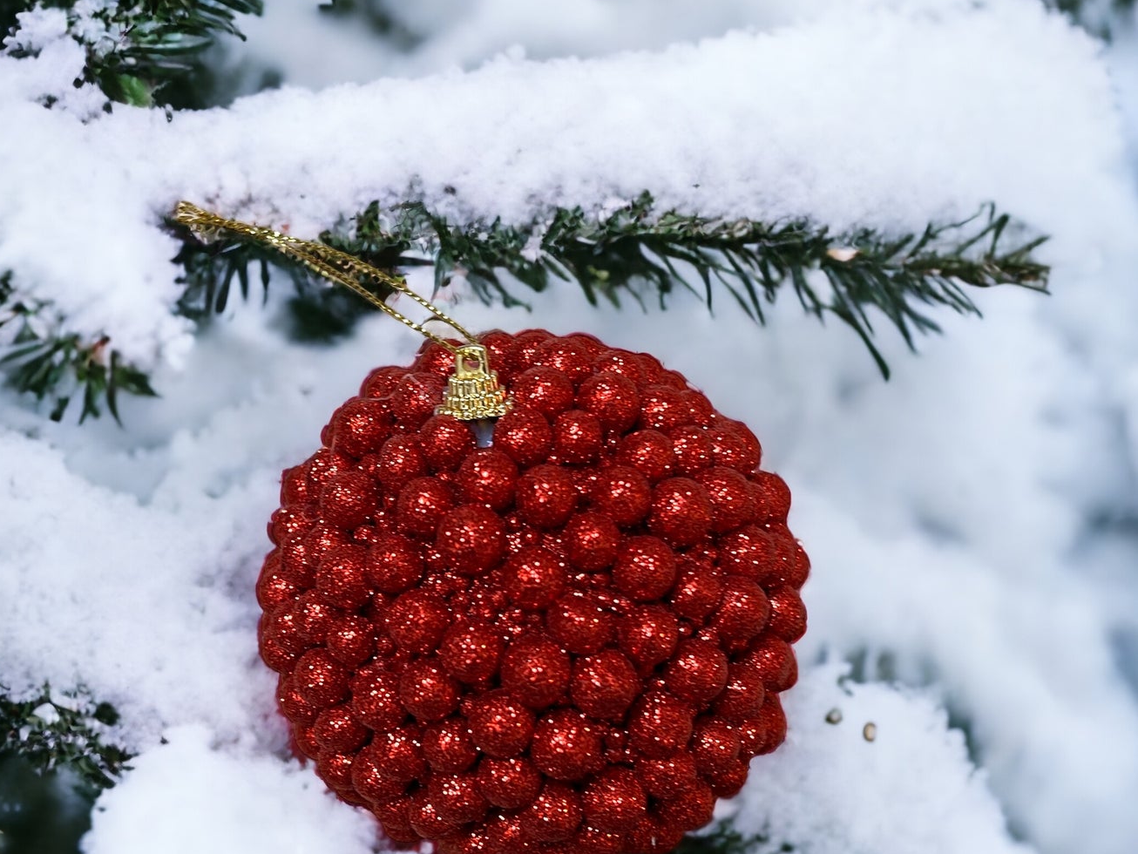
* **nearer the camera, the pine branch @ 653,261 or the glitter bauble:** The glitter bauble.
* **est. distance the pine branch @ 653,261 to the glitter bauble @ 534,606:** 7.4 cm.
